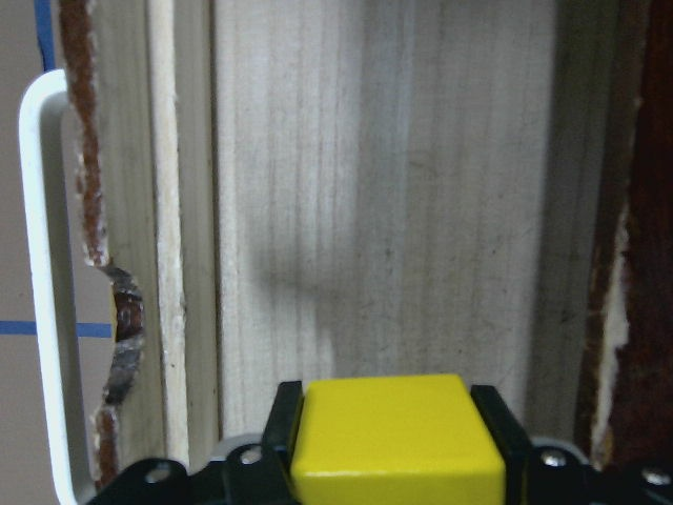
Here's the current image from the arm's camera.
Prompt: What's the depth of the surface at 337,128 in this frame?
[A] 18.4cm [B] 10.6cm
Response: A

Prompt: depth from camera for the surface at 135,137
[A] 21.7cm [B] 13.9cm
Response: B

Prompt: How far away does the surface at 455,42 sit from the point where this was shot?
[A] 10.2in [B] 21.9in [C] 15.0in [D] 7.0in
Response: D

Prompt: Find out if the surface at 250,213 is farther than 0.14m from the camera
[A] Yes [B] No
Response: A

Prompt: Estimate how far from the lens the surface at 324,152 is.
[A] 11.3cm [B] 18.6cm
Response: B

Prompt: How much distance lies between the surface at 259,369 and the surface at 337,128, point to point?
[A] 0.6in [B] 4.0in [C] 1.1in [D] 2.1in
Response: B

